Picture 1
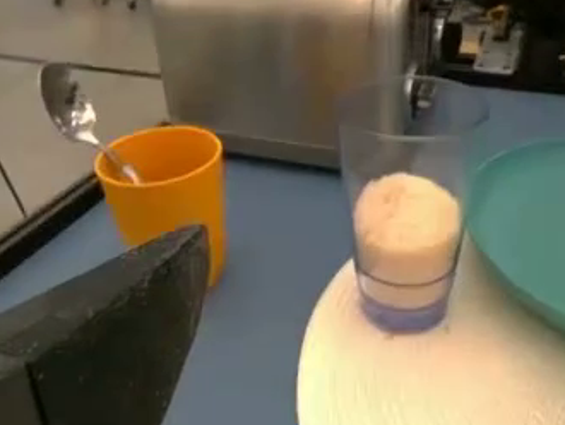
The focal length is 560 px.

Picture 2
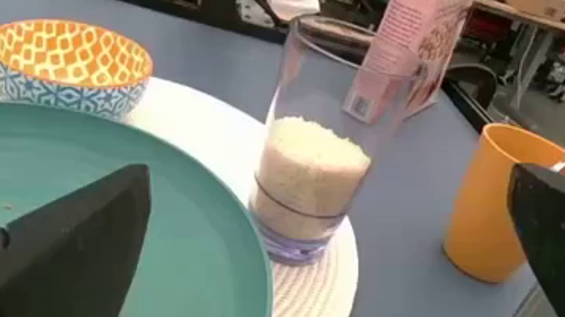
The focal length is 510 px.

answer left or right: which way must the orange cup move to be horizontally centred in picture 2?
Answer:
left
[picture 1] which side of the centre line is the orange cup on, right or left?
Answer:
left
